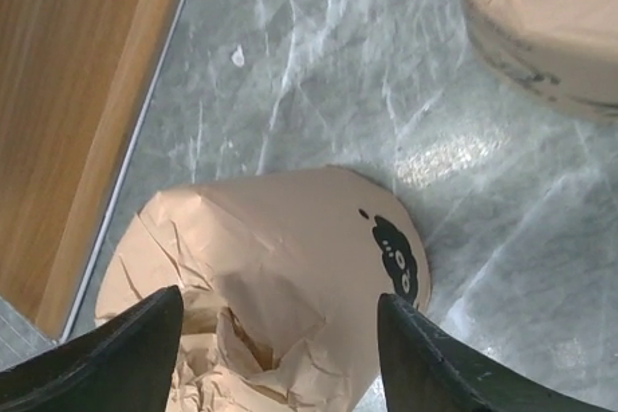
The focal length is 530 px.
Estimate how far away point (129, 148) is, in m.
0.329
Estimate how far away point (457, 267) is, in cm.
25.7
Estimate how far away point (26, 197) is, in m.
0.362
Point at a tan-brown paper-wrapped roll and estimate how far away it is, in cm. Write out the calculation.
Pixel: (280, 261)
Endpoints: (137, 217), (370, 382)
Apparent span = sqrt((370 - 137)^2 + (382 - 217)^2) = 286 px
Actual span: about 10.0 cm
Distance = focal length * actual span / apparent span = 530 * 10.0 / 286 = 18.5 cm
